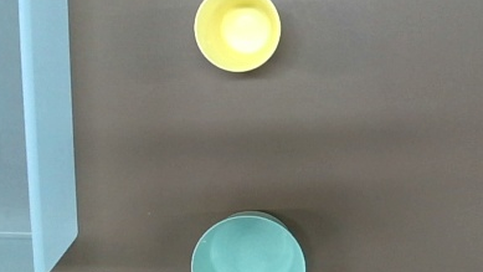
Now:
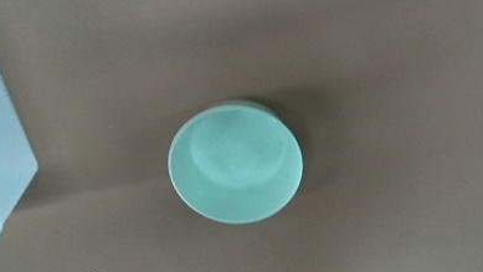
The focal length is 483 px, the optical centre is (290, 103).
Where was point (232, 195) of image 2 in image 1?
out of view
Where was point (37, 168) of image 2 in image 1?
[77, 235]
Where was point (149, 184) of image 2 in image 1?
[167, 270]
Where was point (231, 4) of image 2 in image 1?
[273, 134]
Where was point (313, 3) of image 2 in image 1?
[338, 145]
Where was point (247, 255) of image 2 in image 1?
out of view
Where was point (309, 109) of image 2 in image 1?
[318, 231]
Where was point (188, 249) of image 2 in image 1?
out of view
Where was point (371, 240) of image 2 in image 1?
out of view
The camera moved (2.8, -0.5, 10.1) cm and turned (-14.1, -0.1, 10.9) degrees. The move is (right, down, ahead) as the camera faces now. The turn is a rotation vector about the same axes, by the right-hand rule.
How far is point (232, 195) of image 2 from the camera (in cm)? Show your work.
In image 1: out of view, so can't triangulate
Depth ≈ 48.1 cm
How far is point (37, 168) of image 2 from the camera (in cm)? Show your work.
In image 1: (77, 235)
Lens distortion: small
Corrected for the turn = (77, 235) rotated by (14.1, 0.1, -10.9) degrees = (104, 149)
Shift in x = 104 - 37 = 67 px
Pixels from centre = 104 - 290 = -186 px
Depth = (focal length * move right - pixels from centre * move ahead) / shift = (483 * 2.8 - (-186) * 10.1) / 67 = (1352.4 - (-1878.6)) / 67 = 3231 / 67 = 48.2 cm
